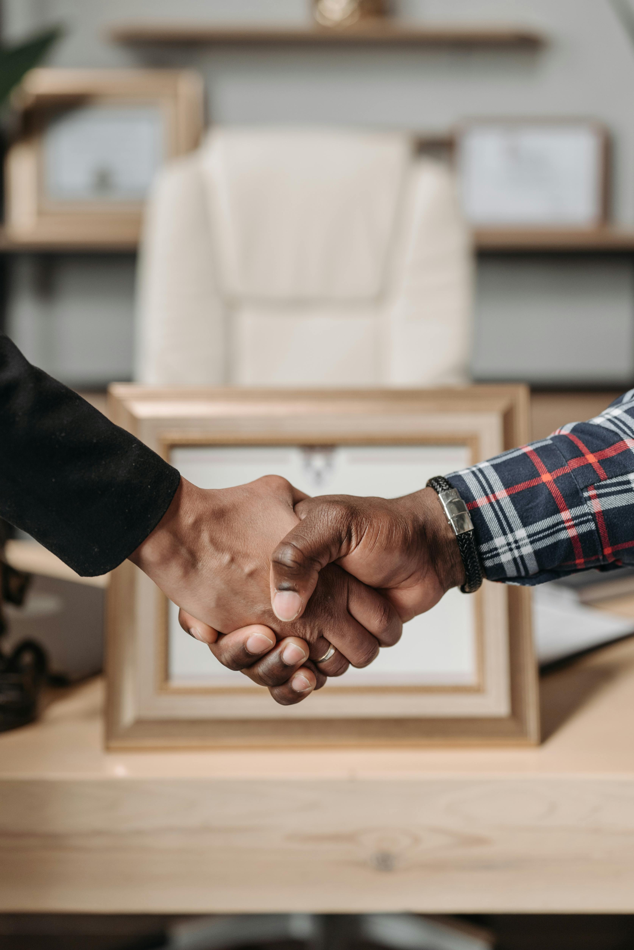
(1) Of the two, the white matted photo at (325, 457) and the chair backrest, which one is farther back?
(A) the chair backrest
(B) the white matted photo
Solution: A
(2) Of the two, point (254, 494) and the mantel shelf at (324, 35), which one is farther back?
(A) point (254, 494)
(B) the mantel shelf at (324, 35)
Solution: B
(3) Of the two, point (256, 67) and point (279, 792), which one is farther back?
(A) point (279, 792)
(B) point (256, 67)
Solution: B
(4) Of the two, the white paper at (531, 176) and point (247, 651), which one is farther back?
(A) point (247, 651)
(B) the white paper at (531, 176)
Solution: B
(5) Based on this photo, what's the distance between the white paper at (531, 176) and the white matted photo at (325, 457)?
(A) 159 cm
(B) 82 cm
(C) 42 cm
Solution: A
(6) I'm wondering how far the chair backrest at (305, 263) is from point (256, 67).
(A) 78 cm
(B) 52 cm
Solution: A
